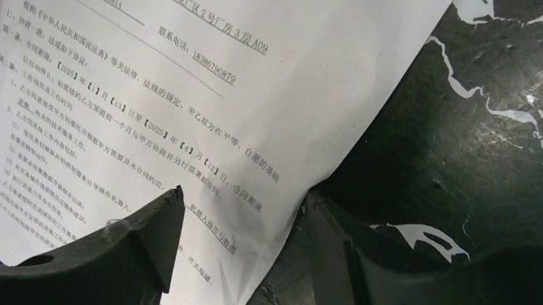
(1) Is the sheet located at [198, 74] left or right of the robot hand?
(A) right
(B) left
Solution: B
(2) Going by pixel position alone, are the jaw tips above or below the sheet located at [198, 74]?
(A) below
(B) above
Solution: A
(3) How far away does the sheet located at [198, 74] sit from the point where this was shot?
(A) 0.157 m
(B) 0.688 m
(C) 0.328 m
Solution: A
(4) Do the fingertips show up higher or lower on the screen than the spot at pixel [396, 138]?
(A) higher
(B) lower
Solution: B
